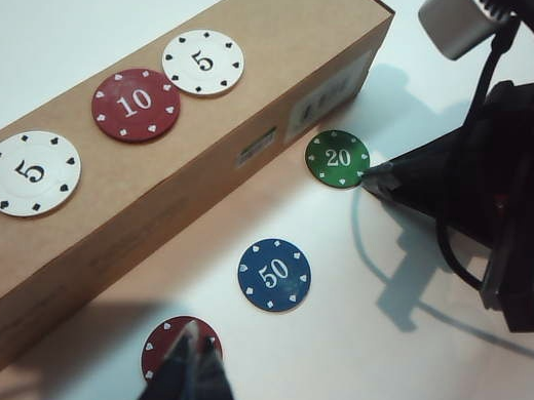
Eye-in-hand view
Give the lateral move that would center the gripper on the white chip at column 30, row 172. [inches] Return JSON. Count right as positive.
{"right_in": -3.0}

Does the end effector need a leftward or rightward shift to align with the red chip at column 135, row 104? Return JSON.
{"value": "left"}

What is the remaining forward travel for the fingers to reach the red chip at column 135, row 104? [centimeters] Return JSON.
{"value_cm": 12.8}

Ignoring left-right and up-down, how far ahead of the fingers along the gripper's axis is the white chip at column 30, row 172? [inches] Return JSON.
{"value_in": 3.9}

